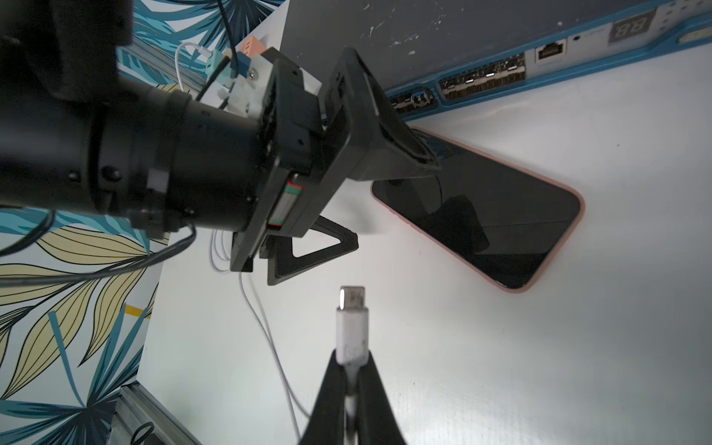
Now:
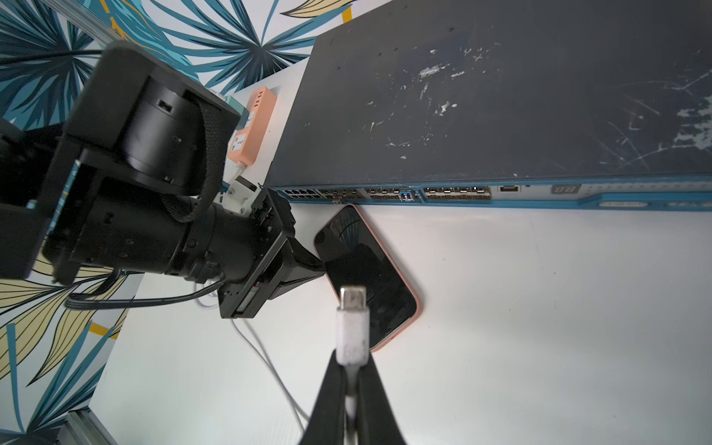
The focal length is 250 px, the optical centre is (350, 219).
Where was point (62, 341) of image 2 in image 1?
[102, 323]
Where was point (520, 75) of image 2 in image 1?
out of view
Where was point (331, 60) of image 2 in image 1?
out of view
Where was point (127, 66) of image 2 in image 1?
moved
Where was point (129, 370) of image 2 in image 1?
[165, 342]
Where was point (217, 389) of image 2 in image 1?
[246, 346]
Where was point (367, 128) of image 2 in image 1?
[366, 35]
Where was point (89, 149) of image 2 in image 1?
moved
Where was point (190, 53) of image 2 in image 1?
[170, 18]
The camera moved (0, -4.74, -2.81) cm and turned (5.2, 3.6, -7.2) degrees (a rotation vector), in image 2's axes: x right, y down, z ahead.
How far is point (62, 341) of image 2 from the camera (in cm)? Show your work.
In image 1: (102, 323)
Lens distortion: small, but non-square pixels can throw off triangulation
Depth ≈ 51.0 cm
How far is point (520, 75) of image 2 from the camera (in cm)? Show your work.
In image 1: out of view, so can't triangulate
Depth ≈ 22.3 cm
